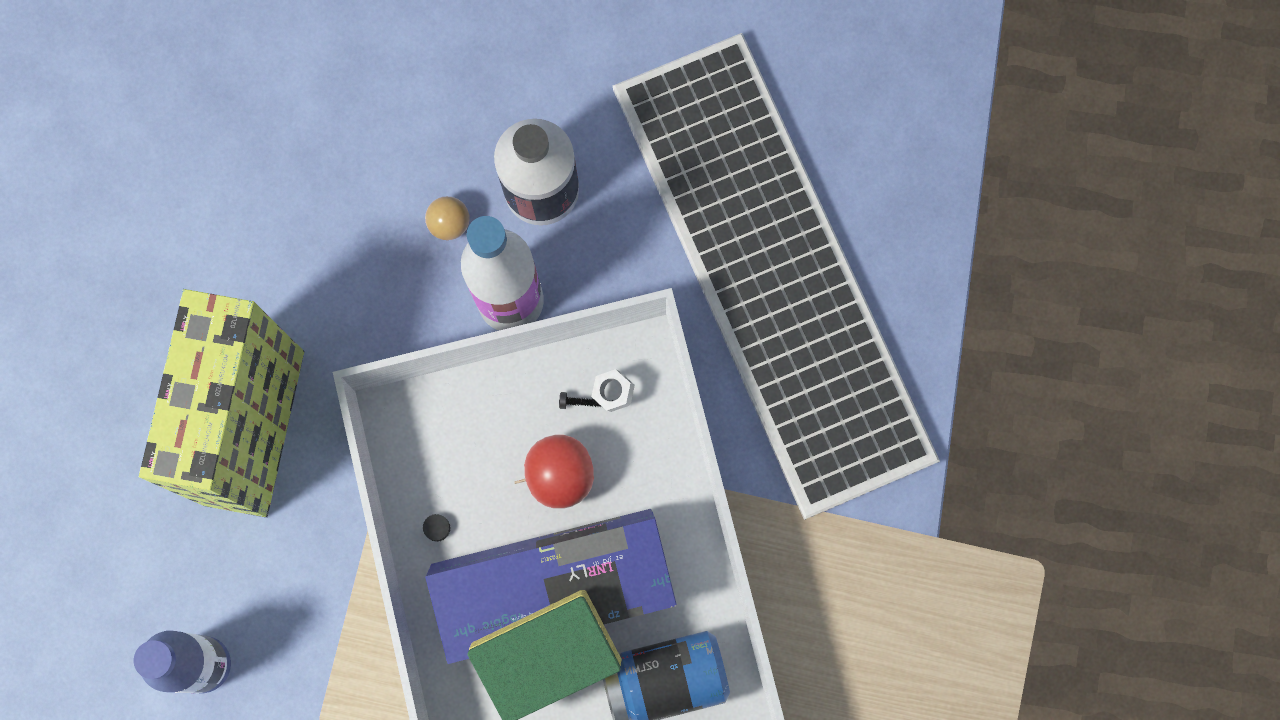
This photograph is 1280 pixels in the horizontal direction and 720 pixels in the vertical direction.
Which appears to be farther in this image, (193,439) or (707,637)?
(707,637)

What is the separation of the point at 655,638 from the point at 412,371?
31.7cm

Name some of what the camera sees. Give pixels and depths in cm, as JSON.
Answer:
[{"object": "cap", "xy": [436, 527], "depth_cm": 158.3}, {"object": "bolt", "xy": [576, 401], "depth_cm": 160.4}]

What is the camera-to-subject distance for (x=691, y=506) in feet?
5.24

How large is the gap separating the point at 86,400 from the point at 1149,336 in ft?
5.00

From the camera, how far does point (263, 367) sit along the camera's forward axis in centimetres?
149.5

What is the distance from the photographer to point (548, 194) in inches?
61.41

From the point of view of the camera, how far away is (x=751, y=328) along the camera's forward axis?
63.43 inches

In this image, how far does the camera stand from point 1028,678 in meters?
2.45

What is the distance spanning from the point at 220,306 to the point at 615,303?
33.6 cm

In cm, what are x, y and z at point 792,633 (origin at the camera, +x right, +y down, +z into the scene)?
(13.3, 23.9, 157.6)

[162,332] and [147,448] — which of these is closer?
[147,448]

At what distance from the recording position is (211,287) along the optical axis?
164.3cm

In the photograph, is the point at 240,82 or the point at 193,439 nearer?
the point at 193,439

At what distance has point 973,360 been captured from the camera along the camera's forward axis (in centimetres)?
253.8

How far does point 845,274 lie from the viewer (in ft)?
5.32

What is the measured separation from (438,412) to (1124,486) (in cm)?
123.6

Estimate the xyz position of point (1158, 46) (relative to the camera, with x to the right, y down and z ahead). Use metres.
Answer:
(0.753, -0.455, 2.623)
